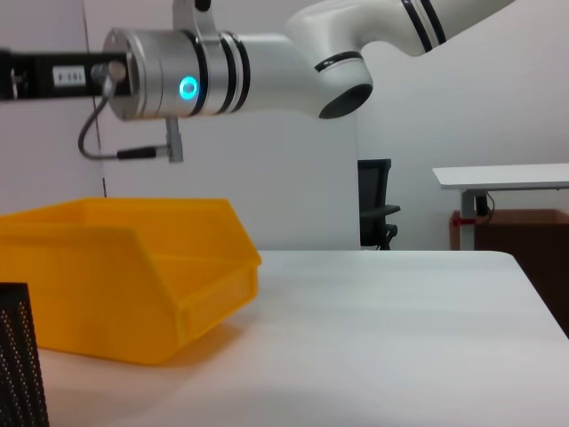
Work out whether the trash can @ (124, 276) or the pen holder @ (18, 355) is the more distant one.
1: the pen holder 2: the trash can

2: the trash can

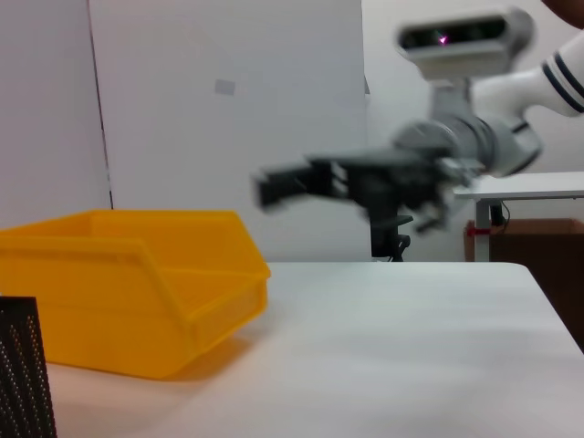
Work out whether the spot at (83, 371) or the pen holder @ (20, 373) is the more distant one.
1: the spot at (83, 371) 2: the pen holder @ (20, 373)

1: the spot at (83, 371)

